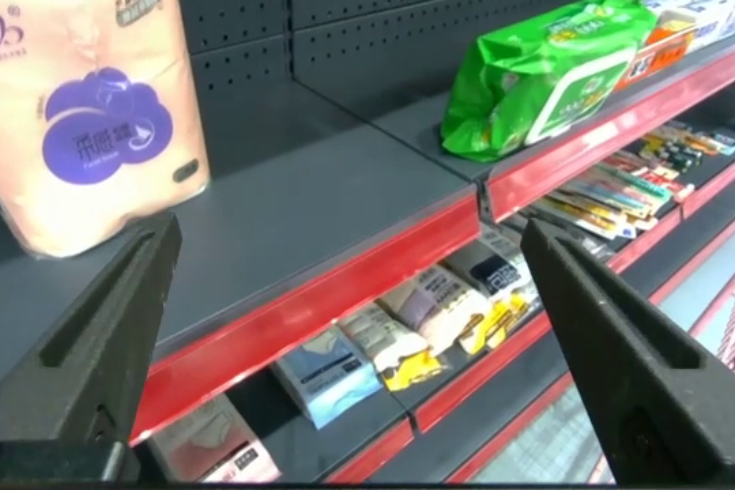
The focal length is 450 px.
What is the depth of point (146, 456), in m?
0.612
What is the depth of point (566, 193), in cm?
101.8
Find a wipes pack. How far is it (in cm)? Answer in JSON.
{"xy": [553, 75], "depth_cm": 35.3}
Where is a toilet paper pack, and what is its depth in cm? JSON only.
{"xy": [76, 123], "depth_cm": 29.3}
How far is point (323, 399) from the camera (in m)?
0.662
